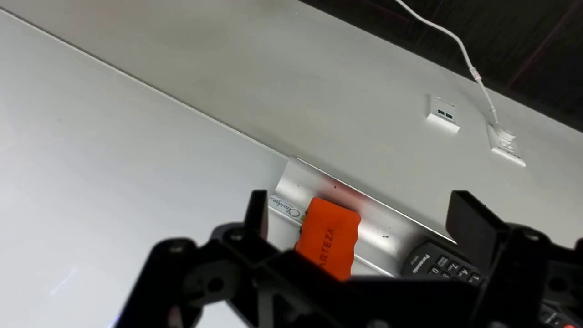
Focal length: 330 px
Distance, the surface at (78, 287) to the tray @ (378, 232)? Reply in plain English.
I get 28.9 centimetres.
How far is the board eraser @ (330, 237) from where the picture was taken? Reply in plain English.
31.9 centimetres from the camera.
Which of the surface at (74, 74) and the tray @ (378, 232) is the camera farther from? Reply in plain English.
I'd go with the surface at (74, 74).
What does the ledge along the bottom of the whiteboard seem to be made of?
It seems to be made of silvery metal, probably aluminium.
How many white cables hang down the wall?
Just one.
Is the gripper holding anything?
No, its fingers are open with nothing gripped between them.
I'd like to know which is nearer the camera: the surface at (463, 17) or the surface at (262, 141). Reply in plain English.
Looks like the surface at (262, 141).
